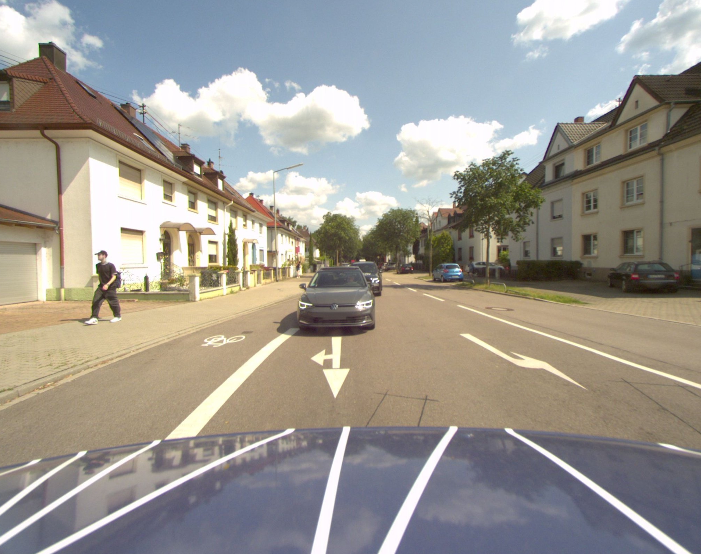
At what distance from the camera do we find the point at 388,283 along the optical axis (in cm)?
2511

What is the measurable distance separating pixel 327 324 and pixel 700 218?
19287mm

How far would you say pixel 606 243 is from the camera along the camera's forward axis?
20.4 metres

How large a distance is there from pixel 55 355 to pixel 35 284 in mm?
8493

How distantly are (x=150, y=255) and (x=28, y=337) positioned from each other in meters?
9.05

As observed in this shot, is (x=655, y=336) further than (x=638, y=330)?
No

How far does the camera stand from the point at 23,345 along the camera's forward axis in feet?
20.0

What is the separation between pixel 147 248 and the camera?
1476cm

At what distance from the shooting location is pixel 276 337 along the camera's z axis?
23.8ft

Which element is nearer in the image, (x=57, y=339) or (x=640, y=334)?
(x=57, y=339)

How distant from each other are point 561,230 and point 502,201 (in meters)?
11.4

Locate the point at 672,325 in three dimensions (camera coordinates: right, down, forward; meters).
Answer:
(8.78, 1.31, 8.76)

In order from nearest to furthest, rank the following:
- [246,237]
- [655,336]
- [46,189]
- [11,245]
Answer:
[655,336] < [11,245] < [46,189] < [246,237]

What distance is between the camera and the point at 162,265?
15921 mm

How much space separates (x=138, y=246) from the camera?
47.2 feet

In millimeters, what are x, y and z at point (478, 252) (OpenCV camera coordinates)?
(16430, -3197, 40757)

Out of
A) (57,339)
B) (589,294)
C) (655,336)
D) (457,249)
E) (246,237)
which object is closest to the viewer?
(57,339)

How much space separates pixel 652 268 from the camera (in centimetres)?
1501

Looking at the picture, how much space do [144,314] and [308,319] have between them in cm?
629

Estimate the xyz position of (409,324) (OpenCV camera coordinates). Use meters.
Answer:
(1.59, 1.27, 8.59)

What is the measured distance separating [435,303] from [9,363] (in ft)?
39.3

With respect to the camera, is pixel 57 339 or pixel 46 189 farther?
pixel 46 189

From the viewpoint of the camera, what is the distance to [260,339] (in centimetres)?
712
